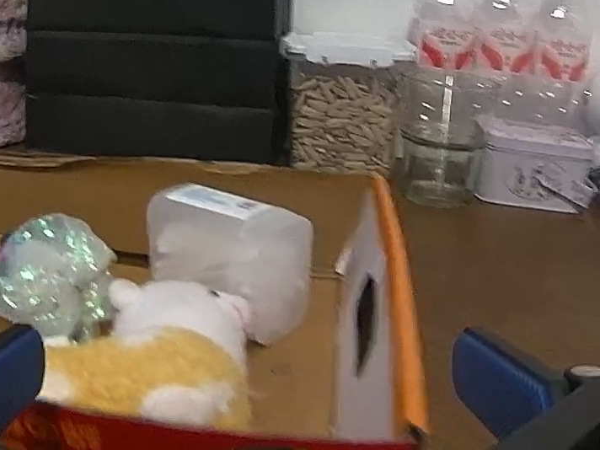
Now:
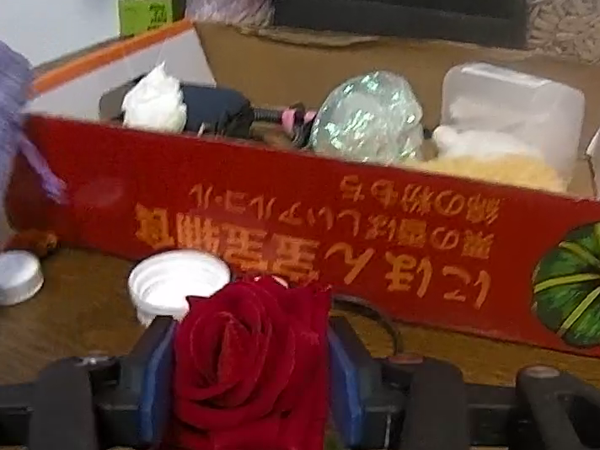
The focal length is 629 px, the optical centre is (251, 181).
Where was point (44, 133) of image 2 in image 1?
out of view
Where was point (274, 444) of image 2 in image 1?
out of view
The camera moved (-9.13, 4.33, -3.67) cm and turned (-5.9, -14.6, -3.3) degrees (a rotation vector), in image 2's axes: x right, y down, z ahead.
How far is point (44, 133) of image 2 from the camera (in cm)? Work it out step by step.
In image 1: out of view, so can't triangulate
Depth by eye ≈ 28.1 cm
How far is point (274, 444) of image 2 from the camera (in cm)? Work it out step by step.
In image 1: out of view, so can't triangulate
Depth by eye ≈ 11.6 cm
